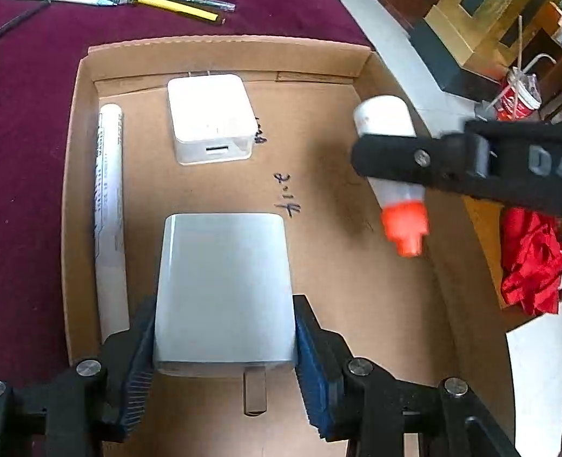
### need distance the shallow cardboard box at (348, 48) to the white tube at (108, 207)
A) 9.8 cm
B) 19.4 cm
B

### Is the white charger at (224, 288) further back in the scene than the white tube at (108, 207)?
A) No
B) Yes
A

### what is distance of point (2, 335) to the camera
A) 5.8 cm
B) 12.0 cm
B

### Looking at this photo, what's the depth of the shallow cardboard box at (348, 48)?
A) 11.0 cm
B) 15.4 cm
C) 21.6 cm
C

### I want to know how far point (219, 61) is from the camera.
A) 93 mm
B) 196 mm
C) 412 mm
B

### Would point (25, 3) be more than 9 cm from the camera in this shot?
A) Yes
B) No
A

